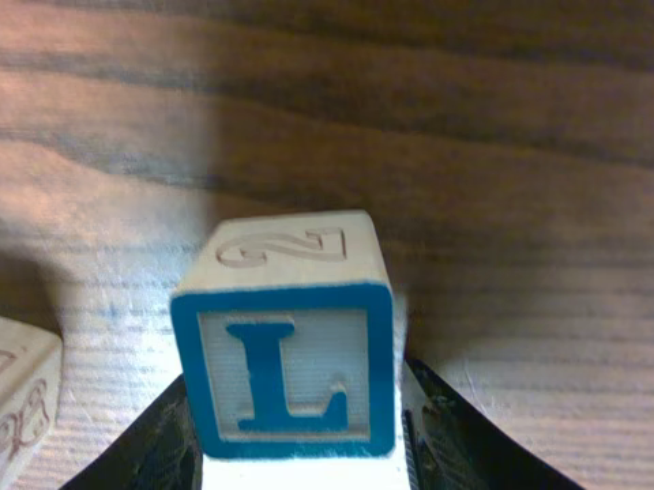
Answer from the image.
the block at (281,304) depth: 5.8 centimetres
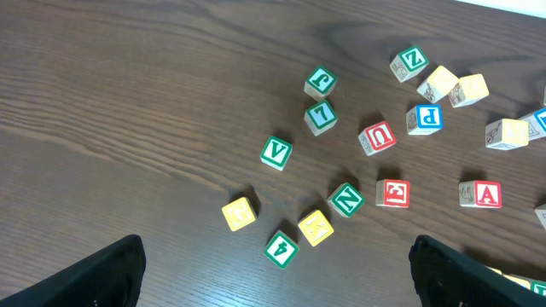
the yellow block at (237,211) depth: 32.0 centimetres
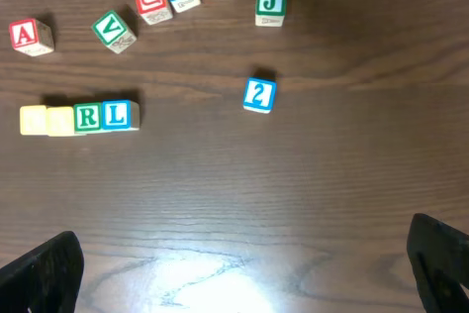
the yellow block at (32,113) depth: 34.2 centimetres
